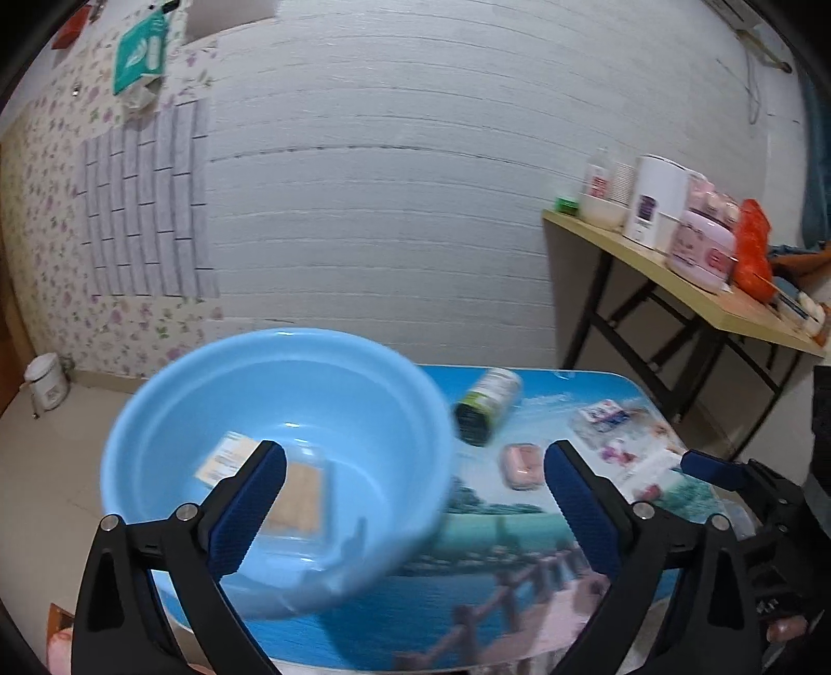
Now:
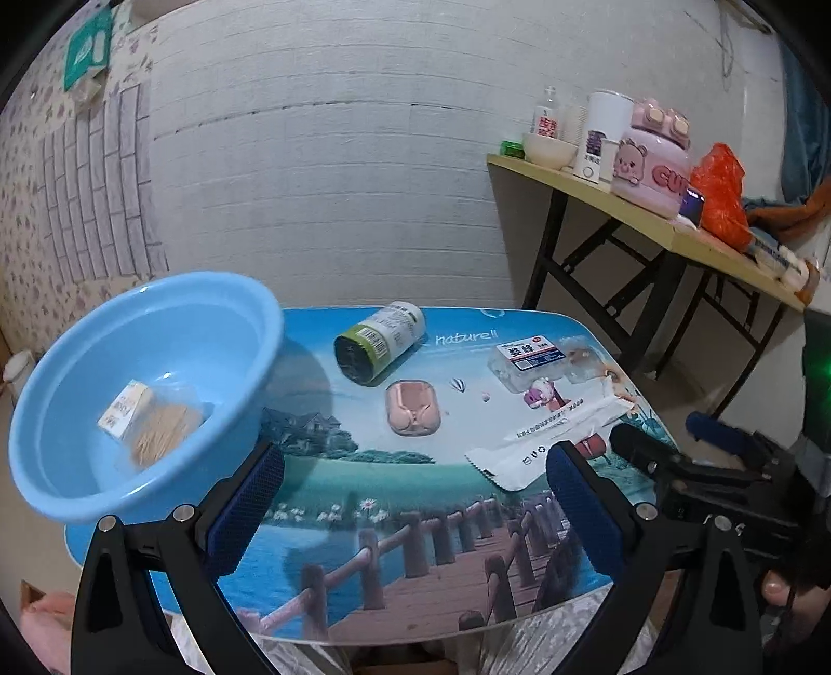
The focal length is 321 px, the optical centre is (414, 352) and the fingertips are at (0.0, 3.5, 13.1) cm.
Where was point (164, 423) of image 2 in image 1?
[303, 488]
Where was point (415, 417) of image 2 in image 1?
[530, 476]
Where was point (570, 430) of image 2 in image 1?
[638, 481]
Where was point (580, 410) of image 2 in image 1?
[643, 464]
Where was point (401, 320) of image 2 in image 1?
[508, 388]
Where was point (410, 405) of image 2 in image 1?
[528, 466]
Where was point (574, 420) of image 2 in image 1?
[639, 472]
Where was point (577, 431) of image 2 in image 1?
[642, 481]
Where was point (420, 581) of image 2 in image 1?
[546, 606]
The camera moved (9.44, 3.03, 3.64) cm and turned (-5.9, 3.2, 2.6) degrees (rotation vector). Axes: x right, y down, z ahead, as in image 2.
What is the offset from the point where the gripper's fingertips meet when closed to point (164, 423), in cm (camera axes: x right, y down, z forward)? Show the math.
Match in image 1: (303, 488)
Lens distortion: too large to triangulate
Depth ≈ 20.4 cm
Right of the camera ≈ -21.1 cm
Down from the camera ≈ 6.0 cm
Offset = (right, down, depth) - fingertips = (-21.1, 6.0, 20.4) - (0.0, 3.5, 13.1) = (-21.1, 2.5, 7.3) cm
Would the fingertips close on that exact spot? no
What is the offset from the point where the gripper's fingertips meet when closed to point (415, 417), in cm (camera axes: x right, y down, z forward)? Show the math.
Match in image 1: (530, 476)
Lens distortion: too large to triangulate
Depth ≈ 23.9 cm
Right of the camera ≈ 0.0 cm
Down from the camera ≈ 5.0 cm
Offset = (right, down, depth) - fingertips = (0.0, 5.0, 23.9) - (0.0, 3.5, 13.1) = (0.0, 1.5, 10.8) cm
Would the fingertips close on that exact spot? no
